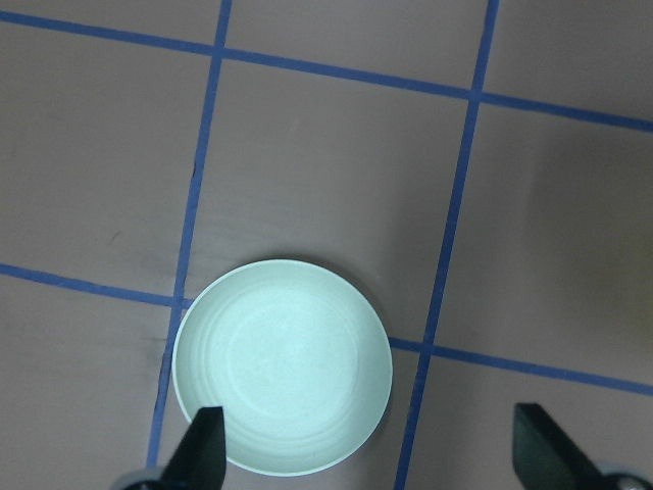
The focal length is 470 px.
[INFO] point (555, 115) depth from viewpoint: 43.3 cm
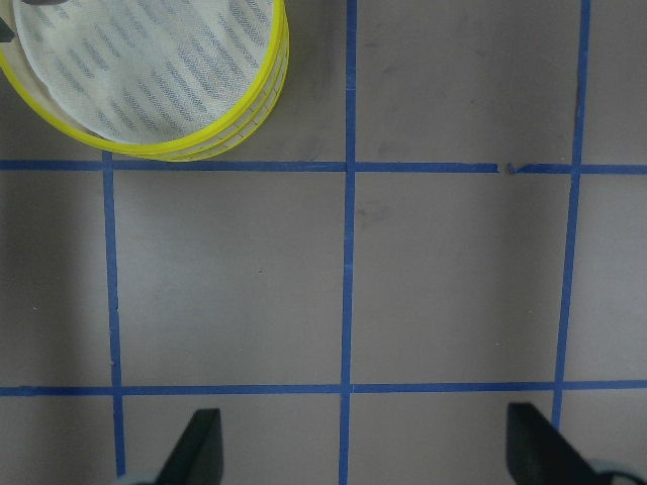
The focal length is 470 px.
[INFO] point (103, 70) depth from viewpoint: 37.4 cm
